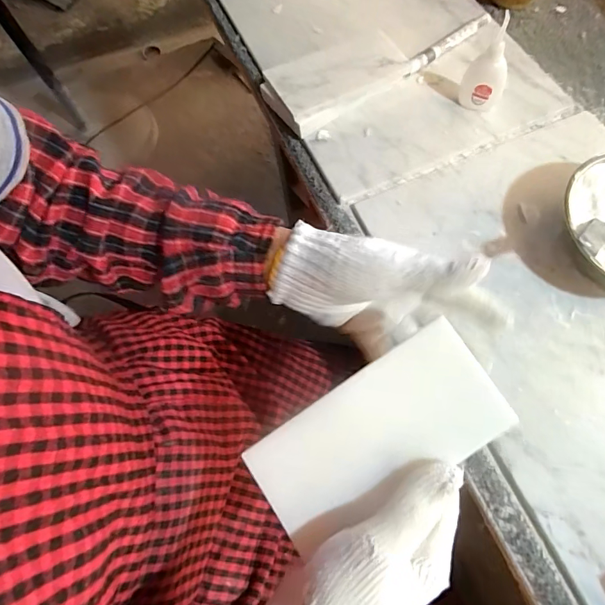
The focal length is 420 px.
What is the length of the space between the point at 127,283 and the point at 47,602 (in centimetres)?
19.0

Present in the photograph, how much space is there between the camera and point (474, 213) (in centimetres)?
40.5

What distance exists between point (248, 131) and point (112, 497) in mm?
1452

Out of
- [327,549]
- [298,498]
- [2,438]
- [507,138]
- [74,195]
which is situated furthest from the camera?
[507,138]

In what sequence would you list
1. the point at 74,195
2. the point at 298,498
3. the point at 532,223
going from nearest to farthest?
the point at 298,498
the point at 74,195
the point at 532,223

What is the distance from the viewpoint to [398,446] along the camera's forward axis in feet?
0.825

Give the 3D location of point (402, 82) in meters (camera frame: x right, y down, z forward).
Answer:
(0.116, -0.254, 0.464)

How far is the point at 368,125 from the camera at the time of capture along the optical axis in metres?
0.454

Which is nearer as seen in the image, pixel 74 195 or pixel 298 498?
pixel 298 498

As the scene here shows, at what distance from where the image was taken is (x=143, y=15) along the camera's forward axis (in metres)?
1.908

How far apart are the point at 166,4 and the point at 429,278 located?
221.3cm

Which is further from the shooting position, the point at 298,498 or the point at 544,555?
the point at 544,555

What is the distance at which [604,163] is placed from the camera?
0.363 meters

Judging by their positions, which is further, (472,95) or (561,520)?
(472,95)

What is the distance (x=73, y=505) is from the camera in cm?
22.0

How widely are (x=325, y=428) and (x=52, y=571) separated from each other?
0.141 m

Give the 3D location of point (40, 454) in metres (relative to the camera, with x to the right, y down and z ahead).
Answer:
(-0.114, 0.066, 0.206)

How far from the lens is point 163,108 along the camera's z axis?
5.557ft

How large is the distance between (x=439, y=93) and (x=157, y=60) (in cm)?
180.0

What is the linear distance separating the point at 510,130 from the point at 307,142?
0.742 ft

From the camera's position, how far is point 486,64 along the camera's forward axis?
39.9 cm

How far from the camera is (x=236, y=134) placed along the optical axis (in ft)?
5.071

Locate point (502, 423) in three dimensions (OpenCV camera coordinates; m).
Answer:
(0.116, 0.069, 0.240)
